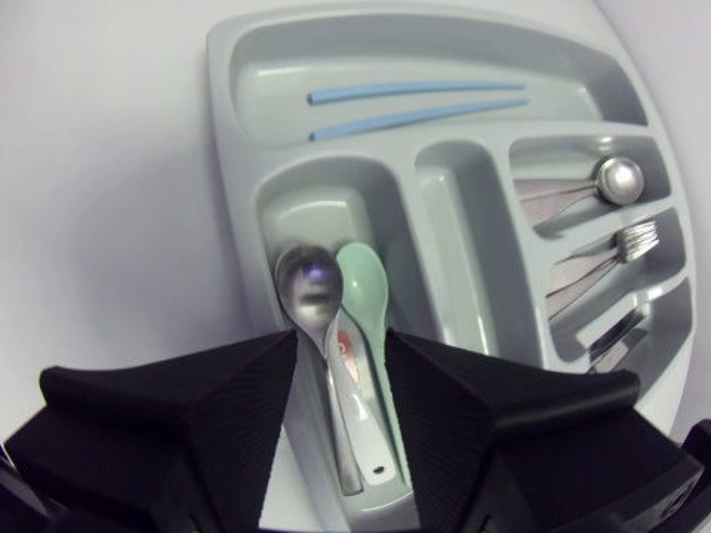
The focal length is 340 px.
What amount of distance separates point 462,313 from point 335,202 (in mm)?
85

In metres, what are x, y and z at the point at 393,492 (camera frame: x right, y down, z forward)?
(0.021, 0.123, 0.153)

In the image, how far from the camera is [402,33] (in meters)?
0.16

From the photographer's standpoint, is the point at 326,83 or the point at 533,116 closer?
the point at 326,83

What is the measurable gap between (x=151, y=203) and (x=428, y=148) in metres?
0.13

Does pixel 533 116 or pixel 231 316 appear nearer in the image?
pixel 231 316

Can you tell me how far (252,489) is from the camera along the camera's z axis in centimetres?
7.1

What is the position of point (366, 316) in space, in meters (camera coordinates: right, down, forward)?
(0.005, 0.023, 0.154)

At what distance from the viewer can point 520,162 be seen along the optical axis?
19.2 cm

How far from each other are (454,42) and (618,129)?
136 mm

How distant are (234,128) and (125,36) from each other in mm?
132

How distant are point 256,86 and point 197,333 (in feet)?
0.43

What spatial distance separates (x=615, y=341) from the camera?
210mm

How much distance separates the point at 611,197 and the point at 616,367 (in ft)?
0.47

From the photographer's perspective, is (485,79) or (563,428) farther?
(485,79)

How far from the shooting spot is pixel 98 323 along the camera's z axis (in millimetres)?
126

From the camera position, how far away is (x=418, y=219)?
0.13 m

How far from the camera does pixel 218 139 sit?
0.395 feet

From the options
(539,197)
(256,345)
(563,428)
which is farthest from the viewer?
(539,197)

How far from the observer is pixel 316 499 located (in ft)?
0.38

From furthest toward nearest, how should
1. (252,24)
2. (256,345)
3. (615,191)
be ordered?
(615,191) → (252,24) → (256,345)

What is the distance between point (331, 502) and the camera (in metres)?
0.12

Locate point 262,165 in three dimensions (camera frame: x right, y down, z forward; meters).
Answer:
(-0.036, -0.039, 0.123)
